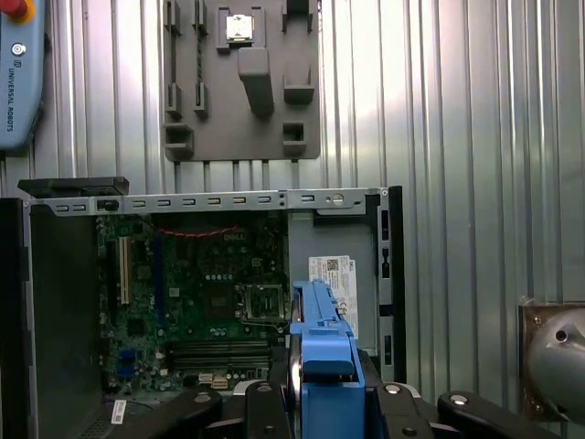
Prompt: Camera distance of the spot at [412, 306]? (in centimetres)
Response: Somewhere near 48.6 cm.

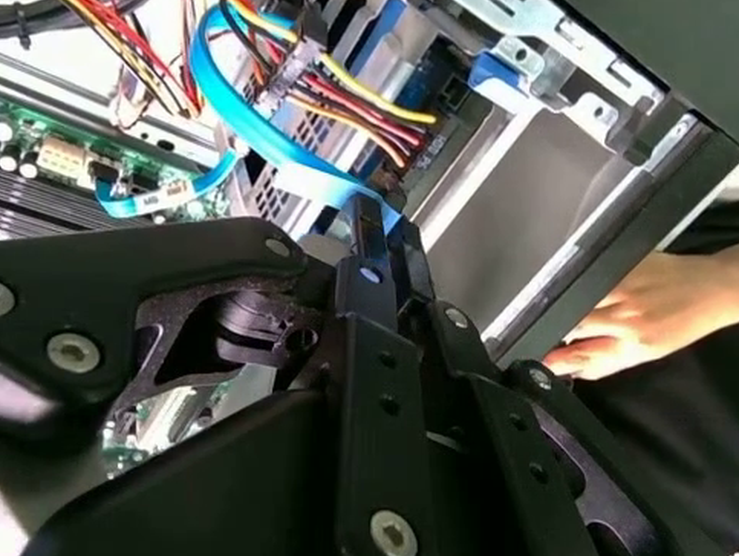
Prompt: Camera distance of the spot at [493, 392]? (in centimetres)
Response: Somewhere near 10.0 cm.

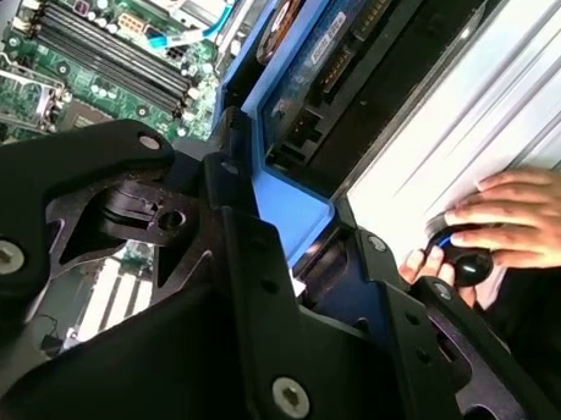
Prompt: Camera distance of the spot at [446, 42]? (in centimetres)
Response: Somewhere near 12.3 cm.

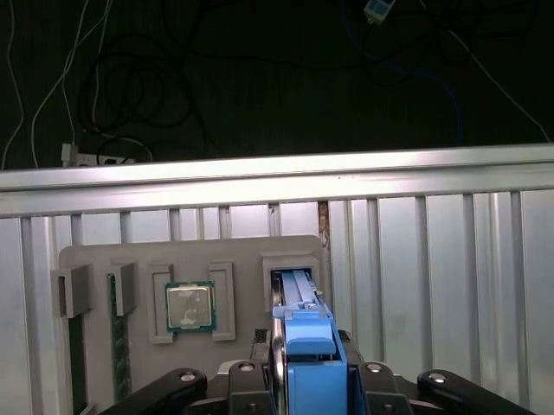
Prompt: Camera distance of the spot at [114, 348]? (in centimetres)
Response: Somewhere near 24.1 cm.

